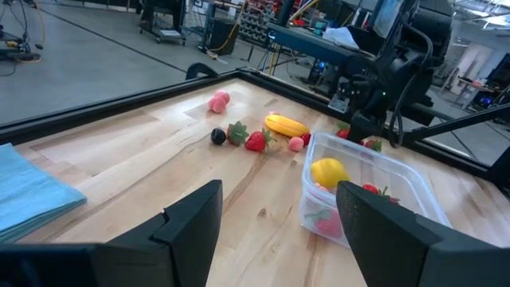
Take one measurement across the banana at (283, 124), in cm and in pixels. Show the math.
Physical span: about 8.5 cm
Edges: (266, 118), (303, 133)
Apparent span = sqrt((303 - 266)^2 + (133 - 118)^2) = 40 px
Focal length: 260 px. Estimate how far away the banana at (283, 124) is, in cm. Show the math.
Depth = focal length * physical span / apparent span = 260 * 8.5 / 40 = 55.2 cm
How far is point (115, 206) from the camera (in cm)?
27.2
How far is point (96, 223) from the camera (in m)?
0.250
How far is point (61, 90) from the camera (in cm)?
187.5
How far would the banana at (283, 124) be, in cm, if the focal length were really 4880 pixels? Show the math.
Depth = focal length * physical span / apparent span = 4880 * 8.5 / 40 = 1037.0 cm
